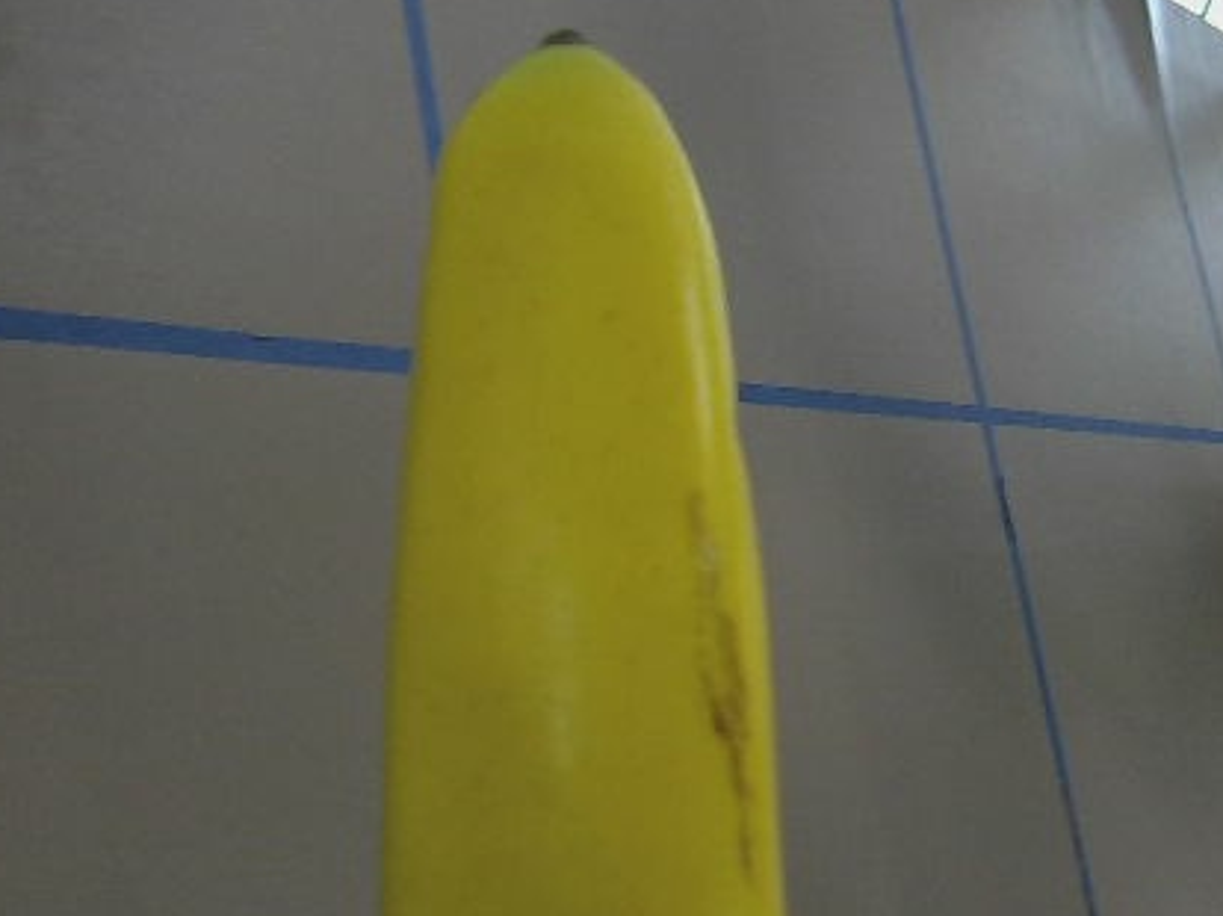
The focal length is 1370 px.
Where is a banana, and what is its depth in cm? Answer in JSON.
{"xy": [580, 911], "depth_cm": 11.5}
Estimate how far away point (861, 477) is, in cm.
64.4
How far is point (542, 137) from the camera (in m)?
0.150
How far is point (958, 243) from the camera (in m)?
0.753
